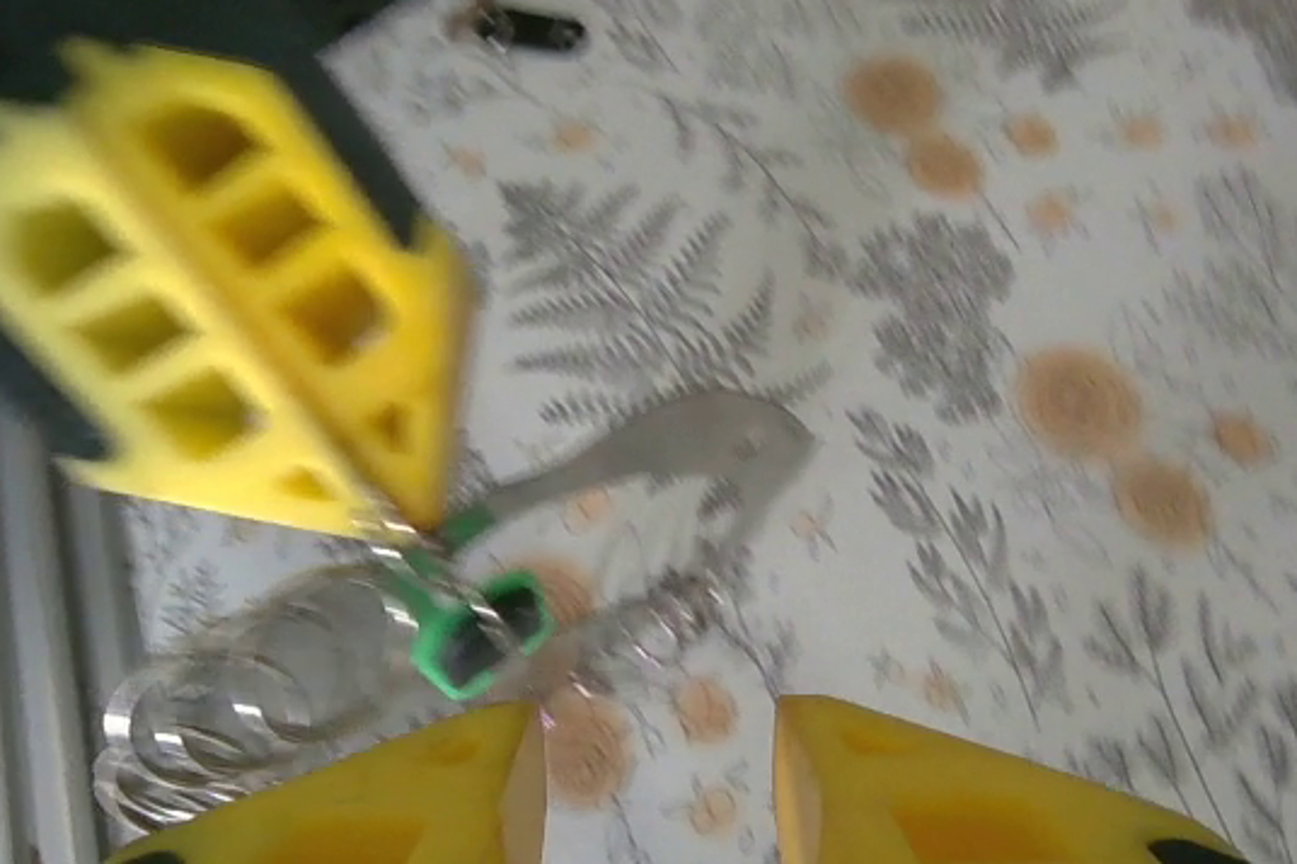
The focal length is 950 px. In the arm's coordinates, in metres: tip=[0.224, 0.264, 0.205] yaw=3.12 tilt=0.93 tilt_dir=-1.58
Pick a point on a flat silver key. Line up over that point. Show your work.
Flat silver key: pixel (666, 453)
Where the gripper would land: (665, 839)
Offset right in the picture ≈ 0.003 m
Offset up in the picture ≈ 0.116 m
Picture right, in the arm's axes = (cos(yaw), sin(yaw)) = (cos(3.12), sin(3.12)) = (-1.000, 0.022)
Picture up, in the arm's axes = (-sin(yaw), cos(yaw)) = (-0.022, -1.000)
Move = offset right × picture right + offset up × picture up = 0.003 × (-1.000, 0.022) + 0.116 × (-0.022, -1.000) = (-0.006, -0.116) m
Goal = tip + move = (0.224, 0.264) + (-0.006, -0.116) = (0.218, 0.148) m
Length of the move = √((-0.006)² + (-0.116)²) = 0.116 m
Lined up to begin with (within 0.02 m)? 0.116 ≥ 0.02, so no
